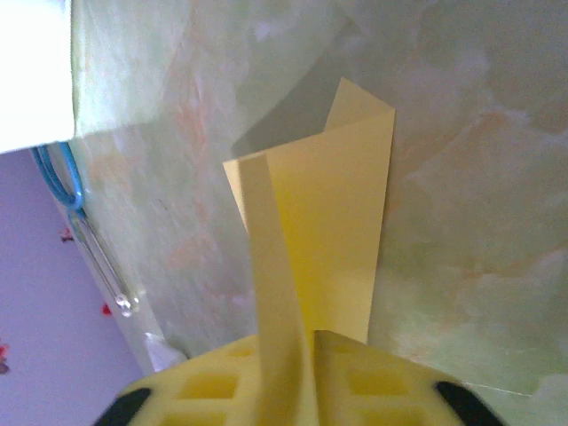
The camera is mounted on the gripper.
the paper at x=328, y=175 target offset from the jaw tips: right 1 centimeter, up 4 centimeters, forward 4 centimeters
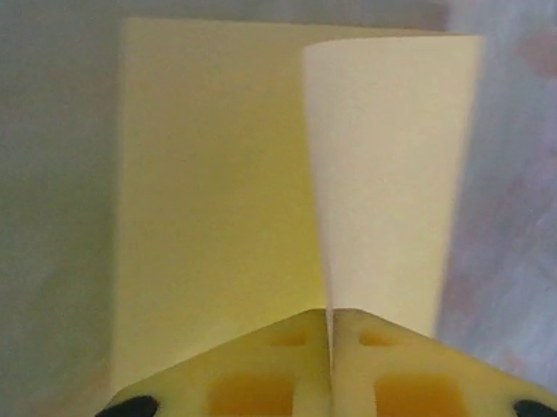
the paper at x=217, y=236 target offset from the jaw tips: left 2 centimeters, up 1 centimeter, forward 1 centimeter
